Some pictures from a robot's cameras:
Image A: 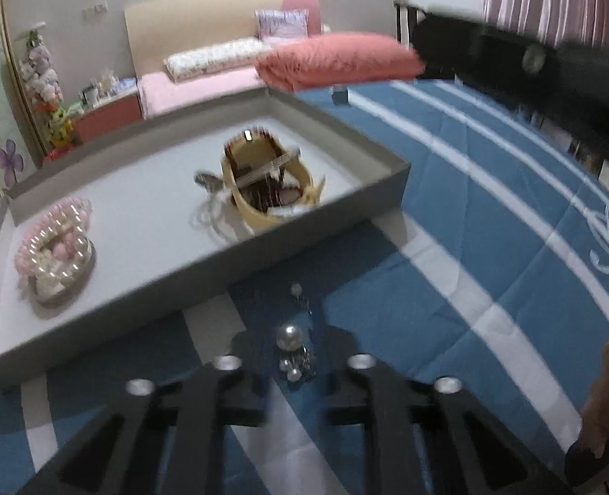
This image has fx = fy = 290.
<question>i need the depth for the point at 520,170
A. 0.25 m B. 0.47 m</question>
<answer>A</answer>
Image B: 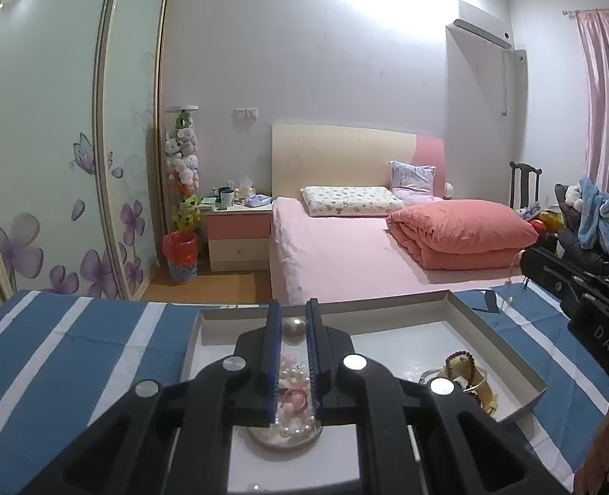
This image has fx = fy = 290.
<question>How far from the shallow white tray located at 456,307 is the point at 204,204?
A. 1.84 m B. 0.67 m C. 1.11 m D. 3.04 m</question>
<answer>A</answer>
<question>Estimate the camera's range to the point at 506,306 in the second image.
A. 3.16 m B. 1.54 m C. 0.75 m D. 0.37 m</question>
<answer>D</answer>
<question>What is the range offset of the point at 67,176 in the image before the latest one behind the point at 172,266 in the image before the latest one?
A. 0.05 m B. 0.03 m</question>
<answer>A</answer>
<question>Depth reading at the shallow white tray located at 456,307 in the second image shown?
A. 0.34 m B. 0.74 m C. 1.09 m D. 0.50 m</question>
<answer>A</answer>
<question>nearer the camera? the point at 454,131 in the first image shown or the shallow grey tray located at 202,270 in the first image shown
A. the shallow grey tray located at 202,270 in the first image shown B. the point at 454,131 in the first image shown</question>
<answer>A</answer>
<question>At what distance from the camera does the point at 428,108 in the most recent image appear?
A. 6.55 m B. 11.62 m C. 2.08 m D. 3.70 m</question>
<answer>C</answer>
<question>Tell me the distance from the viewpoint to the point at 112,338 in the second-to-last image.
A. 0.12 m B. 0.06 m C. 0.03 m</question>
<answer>A</answer>
